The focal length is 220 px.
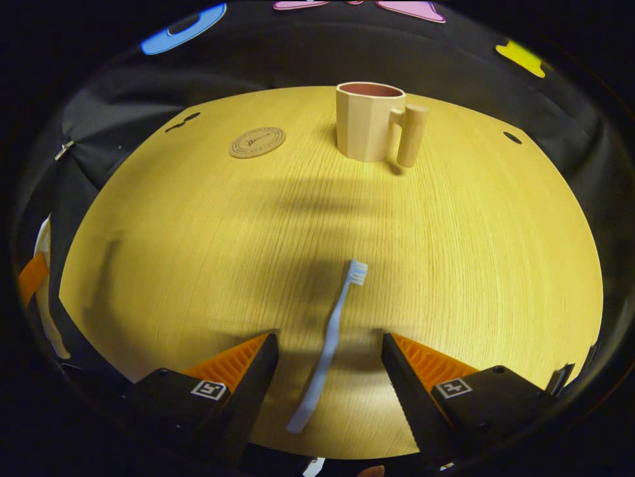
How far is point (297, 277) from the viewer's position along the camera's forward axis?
17.1 centimetres

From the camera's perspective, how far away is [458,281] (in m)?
0.152

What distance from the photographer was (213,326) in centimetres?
15.3

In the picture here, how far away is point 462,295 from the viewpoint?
14.5cm

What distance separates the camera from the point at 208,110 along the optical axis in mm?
448

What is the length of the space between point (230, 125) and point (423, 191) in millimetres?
383

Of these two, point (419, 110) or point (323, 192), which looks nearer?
point (419, 110)

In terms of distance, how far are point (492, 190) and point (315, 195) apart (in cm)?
23.4

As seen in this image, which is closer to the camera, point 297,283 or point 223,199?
point 297,283

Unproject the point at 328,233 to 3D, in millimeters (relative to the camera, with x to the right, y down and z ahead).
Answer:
(10, -5, 191)

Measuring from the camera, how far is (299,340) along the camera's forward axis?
14.3 centimetres

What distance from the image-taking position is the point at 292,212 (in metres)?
0.208

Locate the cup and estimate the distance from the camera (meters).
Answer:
(371, 122), 0.188 meters

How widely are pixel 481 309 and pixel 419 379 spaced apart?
0.113m

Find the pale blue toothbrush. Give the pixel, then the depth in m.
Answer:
(330,338), 0.139 m

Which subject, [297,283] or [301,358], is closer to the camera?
[301,358]

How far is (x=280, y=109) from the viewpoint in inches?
14.16

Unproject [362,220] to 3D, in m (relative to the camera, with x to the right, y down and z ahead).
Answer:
(0.042, -0.019, 0.194)

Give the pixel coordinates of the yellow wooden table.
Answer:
(465,231)

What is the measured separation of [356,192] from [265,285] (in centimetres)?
13.7
